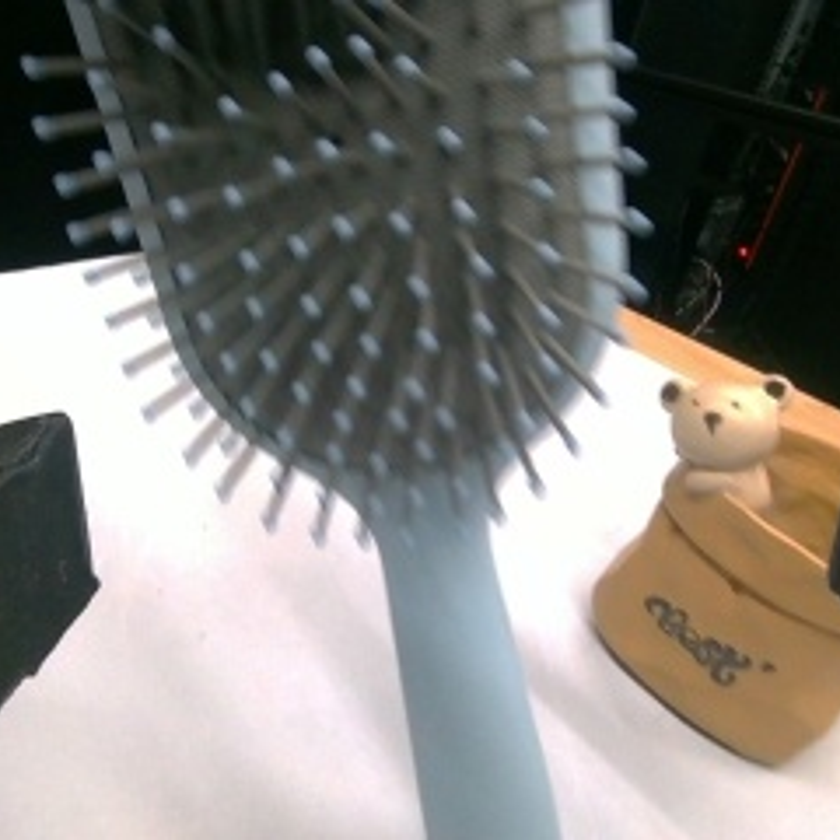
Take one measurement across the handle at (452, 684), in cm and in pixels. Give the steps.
Physical size ≈ 2.2 cm
Edge pixels: (404, 693), (521, 672)
Apparent size = √((521 − 404)² + (693 − 672)²) = 119 px
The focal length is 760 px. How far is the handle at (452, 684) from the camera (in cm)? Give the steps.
Depth = focal length × physical size ÷ apparent size = 760 × 2.2 ÷ 119 = 14.1 cm
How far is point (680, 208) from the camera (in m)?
1.695
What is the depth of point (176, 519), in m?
0.281
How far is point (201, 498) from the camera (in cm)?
29.3
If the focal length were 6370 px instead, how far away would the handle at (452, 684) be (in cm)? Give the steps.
Depth = focal length × physical size ÷ apparent size = 6370 × 2.2 ÷ 119 = 117.8 cm
